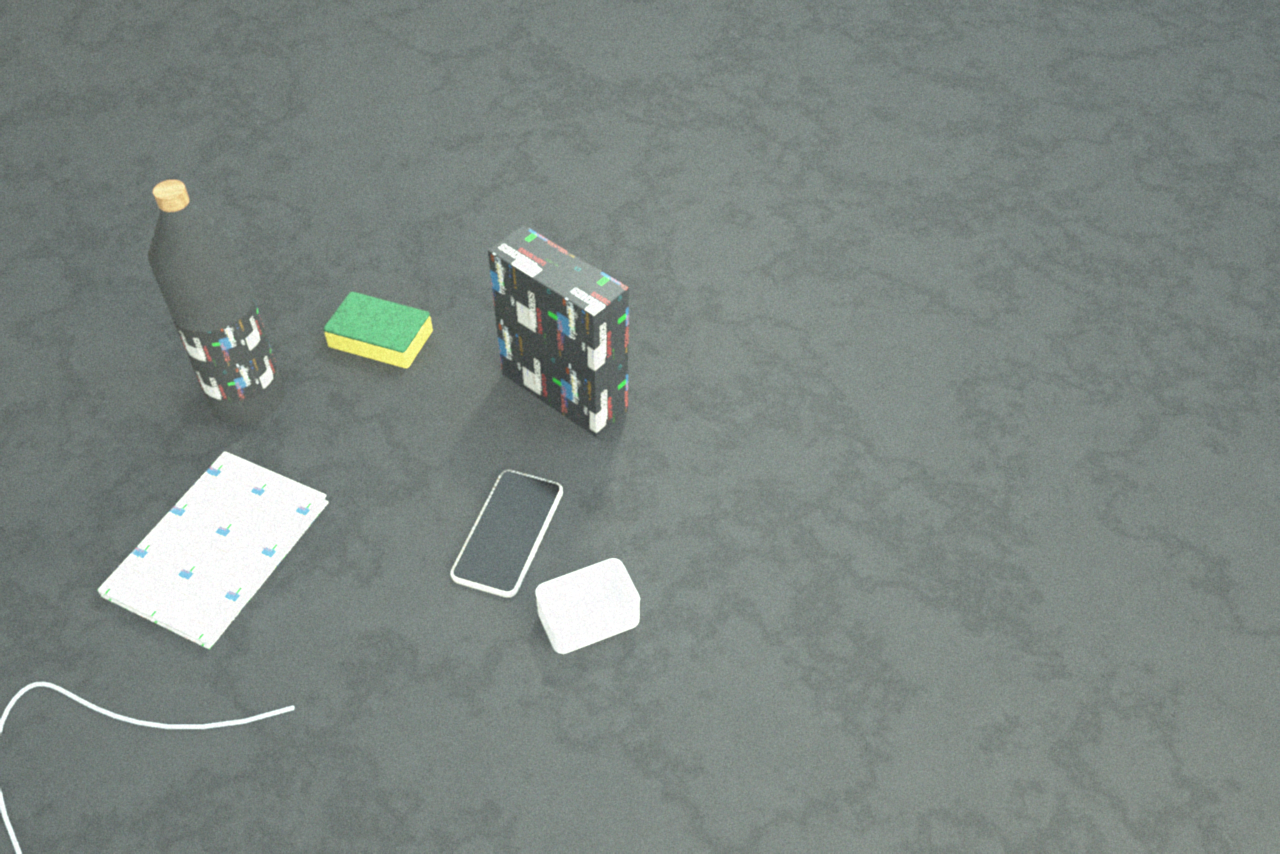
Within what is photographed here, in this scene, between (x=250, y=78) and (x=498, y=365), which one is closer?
(x=498, y=365)

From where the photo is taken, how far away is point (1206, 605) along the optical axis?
1209 millimetres

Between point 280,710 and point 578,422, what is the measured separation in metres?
0.46

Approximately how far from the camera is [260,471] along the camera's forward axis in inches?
50.74

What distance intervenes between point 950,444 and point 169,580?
878 mm

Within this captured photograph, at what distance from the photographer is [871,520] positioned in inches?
50.14

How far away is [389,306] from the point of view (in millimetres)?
1434

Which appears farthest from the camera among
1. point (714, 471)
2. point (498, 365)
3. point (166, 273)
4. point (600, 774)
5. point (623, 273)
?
point (623, 273)

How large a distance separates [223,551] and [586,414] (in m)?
0.42

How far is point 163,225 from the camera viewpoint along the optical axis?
45.43 inches

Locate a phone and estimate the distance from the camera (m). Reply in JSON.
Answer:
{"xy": [507, 533], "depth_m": 1.246}

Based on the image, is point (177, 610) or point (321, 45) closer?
point (177, 610)

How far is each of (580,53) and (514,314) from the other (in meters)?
0.74

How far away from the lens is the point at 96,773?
1076 mm

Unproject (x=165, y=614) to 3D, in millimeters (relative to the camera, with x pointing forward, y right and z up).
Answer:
(1170, -483, -191)

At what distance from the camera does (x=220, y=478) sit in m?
1.28

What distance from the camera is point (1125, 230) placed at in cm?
159.6

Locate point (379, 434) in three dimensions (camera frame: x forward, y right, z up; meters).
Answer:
(1.343, -0.305, -0.009)
